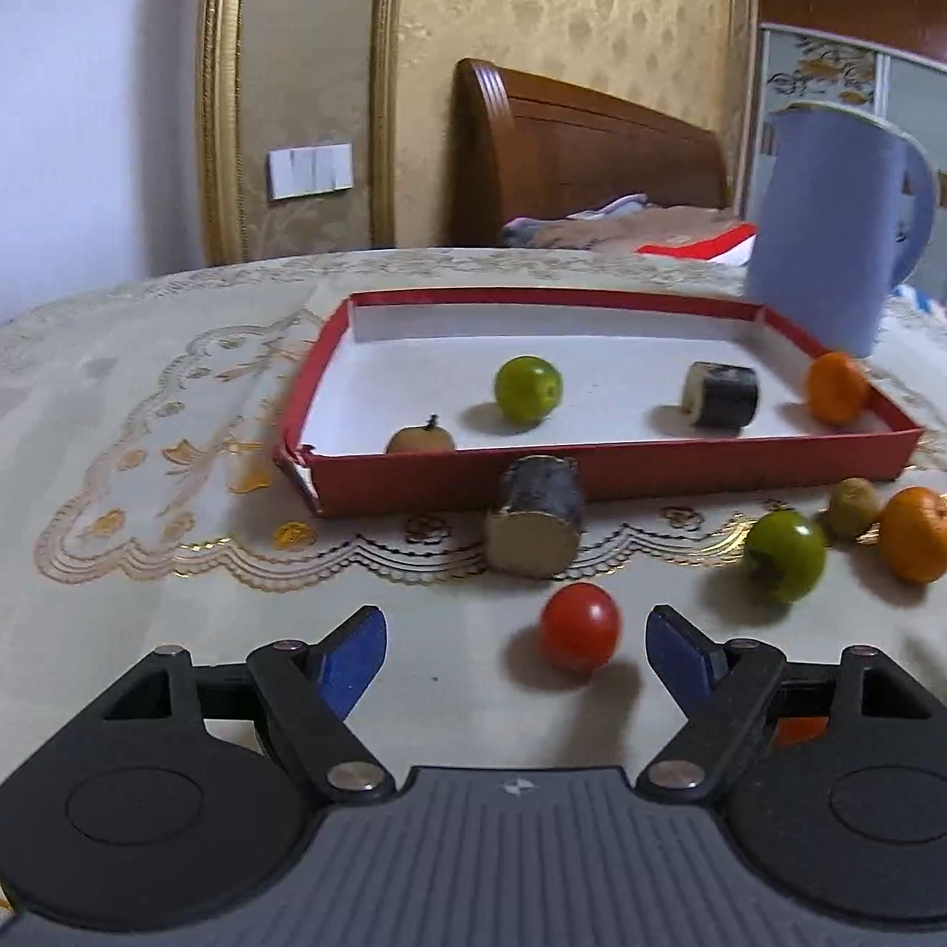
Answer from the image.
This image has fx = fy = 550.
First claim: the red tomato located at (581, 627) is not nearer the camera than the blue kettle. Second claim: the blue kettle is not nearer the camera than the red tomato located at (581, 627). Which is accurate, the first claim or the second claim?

The second claim.

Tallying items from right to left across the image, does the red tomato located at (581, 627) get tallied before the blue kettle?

No.

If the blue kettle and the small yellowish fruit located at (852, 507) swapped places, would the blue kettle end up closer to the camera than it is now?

Yes.

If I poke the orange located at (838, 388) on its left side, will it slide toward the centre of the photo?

No.

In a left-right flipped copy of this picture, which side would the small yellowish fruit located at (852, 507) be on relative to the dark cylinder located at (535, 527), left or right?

Left.

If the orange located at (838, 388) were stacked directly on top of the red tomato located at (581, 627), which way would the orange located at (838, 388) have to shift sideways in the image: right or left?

Left.

